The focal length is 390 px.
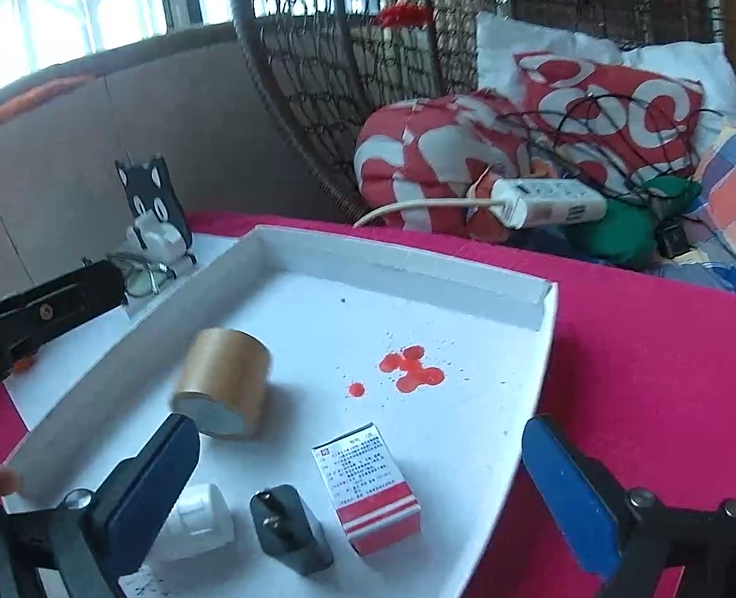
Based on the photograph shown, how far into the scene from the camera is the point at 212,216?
466 mm

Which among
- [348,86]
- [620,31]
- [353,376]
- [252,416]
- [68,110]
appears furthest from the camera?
[620,31]

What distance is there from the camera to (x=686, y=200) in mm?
407

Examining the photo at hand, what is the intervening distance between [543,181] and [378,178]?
0.173m

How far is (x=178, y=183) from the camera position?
51.2 cm

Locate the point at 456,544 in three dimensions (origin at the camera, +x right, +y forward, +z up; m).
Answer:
(0.041, 0.150, -0.113)

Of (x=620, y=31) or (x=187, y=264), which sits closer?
(x=187, y=264)

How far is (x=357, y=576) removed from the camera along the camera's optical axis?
0.471 ft

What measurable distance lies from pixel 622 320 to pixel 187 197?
572mm

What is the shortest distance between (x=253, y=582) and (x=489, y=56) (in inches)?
32.99

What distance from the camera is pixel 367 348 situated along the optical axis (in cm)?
25.8

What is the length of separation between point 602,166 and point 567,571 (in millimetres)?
618

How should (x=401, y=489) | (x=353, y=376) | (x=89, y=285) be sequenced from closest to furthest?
1. (x=89, y=285)
2. (x=401, y=489)
3. (x=353, y=376)

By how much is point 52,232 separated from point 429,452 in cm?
47.2

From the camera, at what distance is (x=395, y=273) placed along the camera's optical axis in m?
0.287

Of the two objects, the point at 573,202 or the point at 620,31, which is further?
the point at 620,31

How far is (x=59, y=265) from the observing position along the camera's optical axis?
367mm

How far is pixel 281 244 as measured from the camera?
13.01 inches

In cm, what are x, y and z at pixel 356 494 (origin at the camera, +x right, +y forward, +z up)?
(-0.4, 14.6, -8.1)

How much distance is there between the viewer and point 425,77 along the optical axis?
0.631 metres

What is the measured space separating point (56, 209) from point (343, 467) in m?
0.452

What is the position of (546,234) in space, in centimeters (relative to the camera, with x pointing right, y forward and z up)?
(19.1, 38.1, 6.9)

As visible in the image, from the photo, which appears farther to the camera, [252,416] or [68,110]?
[68,110]
